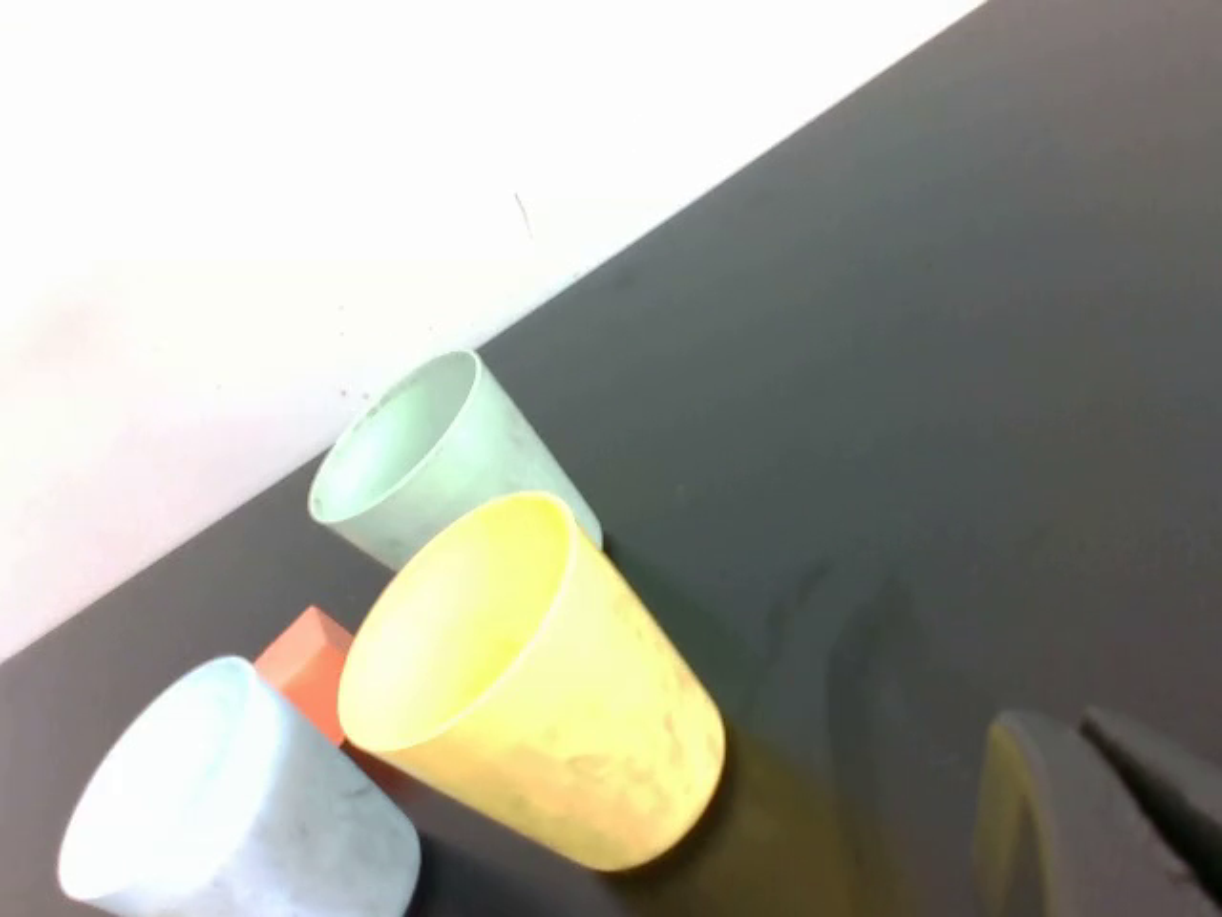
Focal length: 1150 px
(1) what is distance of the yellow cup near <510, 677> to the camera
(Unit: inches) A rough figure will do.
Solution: approx. 10 in
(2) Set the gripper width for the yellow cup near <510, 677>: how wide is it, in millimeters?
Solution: approx. 68 mm
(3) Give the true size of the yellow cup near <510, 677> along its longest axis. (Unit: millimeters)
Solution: approx. 102 mm
